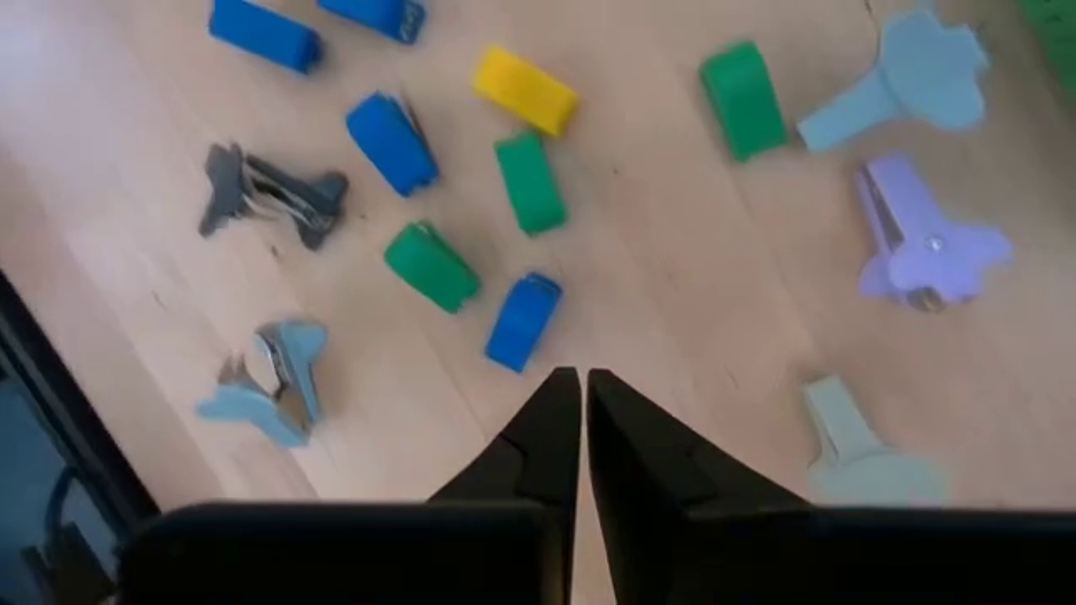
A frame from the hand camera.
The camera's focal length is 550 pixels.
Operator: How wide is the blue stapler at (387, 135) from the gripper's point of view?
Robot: 2.3 cm.
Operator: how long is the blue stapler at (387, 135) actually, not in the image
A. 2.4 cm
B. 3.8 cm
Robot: B. 3.8 cm
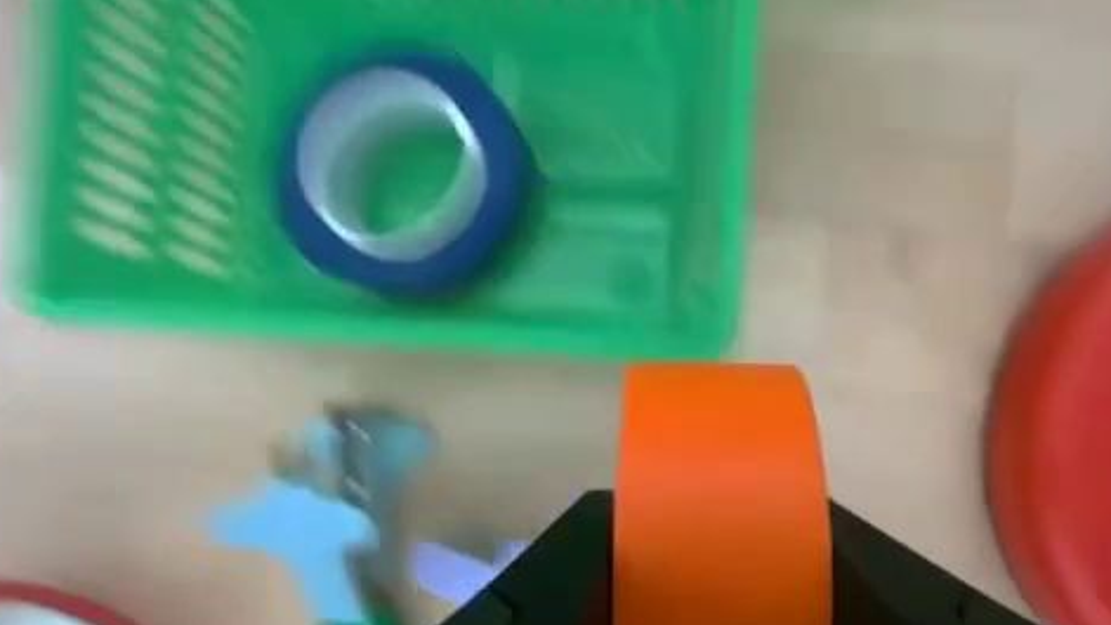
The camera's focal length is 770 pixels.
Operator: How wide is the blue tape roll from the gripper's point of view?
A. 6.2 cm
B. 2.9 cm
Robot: A. 6.2 cm
